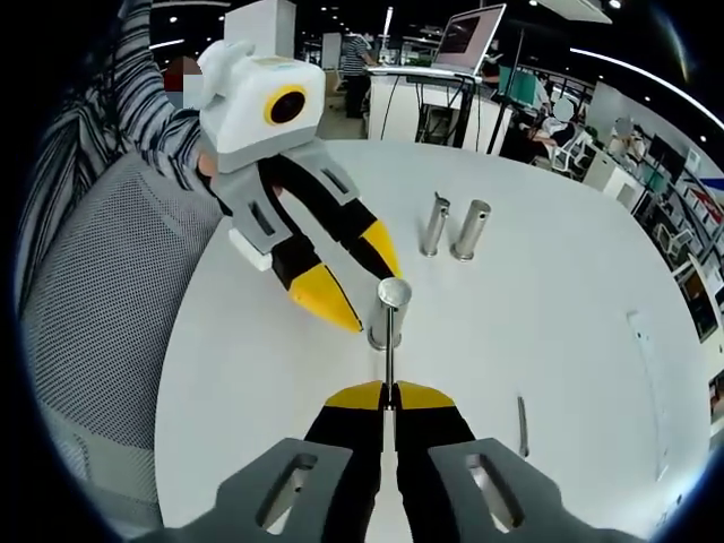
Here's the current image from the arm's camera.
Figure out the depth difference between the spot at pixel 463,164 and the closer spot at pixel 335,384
around 244 millimetres
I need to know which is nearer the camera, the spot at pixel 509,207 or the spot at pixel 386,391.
the spot at pixel 386,391
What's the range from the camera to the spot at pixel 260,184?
around 127 millimetres
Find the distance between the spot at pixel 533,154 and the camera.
around 1664 millimetres
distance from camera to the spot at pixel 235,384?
around 146 millimetres
